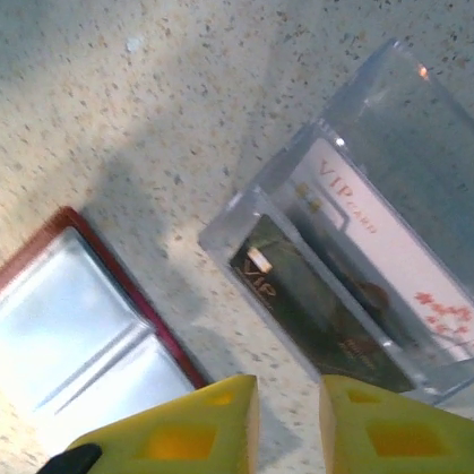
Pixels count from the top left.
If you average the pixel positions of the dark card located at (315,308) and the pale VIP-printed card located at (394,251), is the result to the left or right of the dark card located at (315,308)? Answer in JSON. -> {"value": "right"}
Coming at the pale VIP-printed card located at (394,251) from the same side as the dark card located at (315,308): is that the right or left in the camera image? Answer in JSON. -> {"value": "left"}
